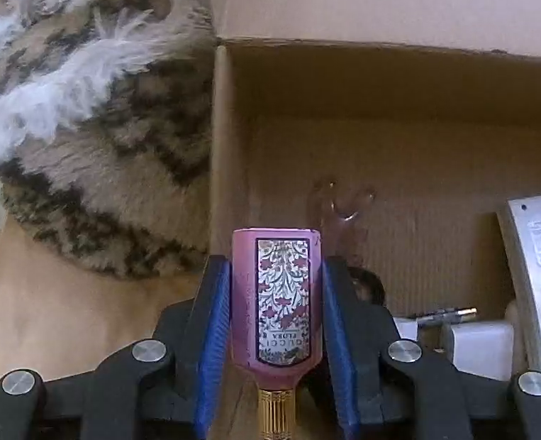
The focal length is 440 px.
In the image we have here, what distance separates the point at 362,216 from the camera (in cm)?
26.5

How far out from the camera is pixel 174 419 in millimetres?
71

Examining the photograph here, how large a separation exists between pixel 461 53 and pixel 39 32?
281 mm

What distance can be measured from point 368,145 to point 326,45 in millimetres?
109

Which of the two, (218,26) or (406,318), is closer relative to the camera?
(218,26)

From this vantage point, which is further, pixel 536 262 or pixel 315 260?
pixel 536 262

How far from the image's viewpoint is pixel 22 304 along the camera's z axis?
27.9cm

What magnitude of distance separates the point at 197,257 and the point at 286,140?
0.303 ft

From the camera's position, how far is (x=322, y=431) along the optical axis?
194 millimetres

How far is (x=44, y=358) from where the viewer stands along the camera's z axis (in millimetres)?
261

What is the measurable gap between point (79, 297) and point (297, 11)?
229 mm

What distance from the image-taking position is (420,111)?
245mm

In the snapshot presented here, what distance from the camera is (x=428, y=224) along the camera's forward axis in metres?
0.26

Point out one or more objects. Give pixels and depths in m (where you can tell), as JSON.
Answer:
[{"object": "clear pinkish hair clip", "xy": [341, 210]}, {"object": "open cardboard box", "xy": [451, 96], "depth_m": 0.219}, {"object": "pink perfume bottle", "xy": [277, 302], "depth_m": 0.115}, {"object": "white charger plug", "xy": [483, 348], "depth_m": 0.232}]

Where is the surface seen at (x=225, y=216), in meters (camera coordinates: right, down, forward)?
(-0.019, -0.001, 0.185)

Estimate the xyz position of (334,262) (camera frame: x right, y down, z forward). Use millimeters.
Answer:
(17, 12, 116)

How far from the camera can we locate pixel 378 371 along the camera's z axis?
0.08 metres

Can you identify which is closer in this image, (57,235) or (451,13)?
(451,13)
